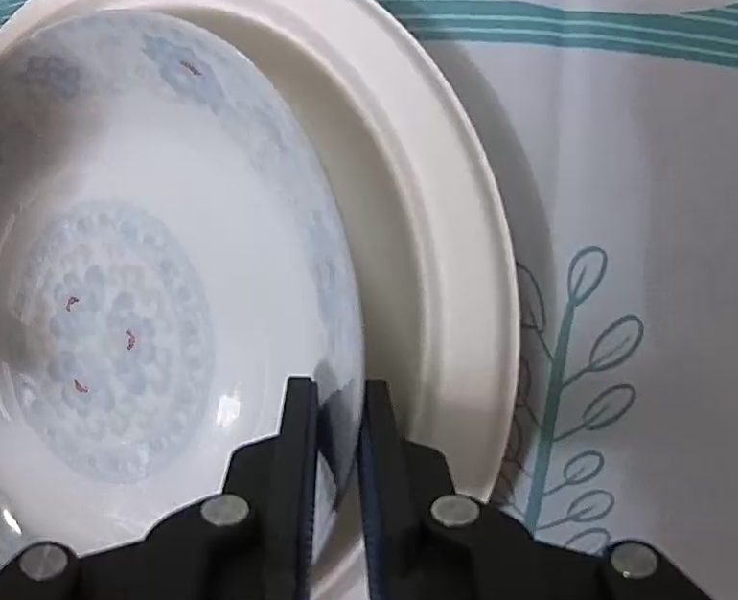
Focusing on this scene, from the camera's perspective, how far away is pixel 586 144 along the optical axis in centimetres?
12.6

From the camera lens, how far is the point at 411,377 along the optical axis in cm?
12.3

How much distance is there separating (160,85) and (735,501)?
0.581 feet

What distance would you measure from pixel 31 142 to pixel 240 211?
76 mm

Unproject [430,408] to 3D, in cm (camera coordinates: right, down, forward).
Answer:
(1.3, 2.2, 11.9)

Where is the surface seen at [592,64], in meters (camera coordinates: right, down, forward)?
(0.055, -0.055, 0.126)

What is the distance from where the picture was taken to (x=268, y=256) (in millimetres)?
137

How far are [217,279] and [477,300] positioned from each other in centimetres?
6.6

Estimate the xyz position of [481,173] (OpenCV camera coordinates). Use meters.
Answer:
(0.023, -0.026, 0.116)

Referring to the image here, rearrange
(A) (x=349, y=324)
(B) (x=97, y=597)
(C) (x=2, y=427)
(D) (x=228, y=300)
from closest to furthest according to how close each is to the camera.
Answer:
(B) (x=97, y=597), (A) (x=349, y=324), (D) (x=228, y=300), (C) (x=2, y=427)

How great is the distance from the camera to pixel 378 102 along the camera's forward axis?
123mm

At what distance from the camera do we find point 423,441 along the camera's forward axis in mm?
119

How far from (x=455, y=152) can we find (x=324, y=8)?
49mm

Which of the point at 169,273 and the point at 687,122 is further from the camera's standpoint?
the point at 169,273

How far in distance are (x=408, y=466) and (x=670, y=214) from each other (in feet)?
0.268

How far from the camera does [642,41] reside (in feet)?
0.400

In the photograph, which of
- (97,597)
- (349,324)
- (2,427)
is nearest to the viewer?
(97,597)

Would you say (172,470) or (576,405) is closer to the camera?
(576,405)

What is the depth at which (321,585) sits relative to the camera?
125mm

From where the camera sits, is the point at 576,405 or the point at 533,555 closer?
the point at 533,555

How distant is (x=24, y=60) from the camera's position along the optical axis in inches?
5.37

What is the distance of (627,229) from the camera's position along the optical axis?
124 mm
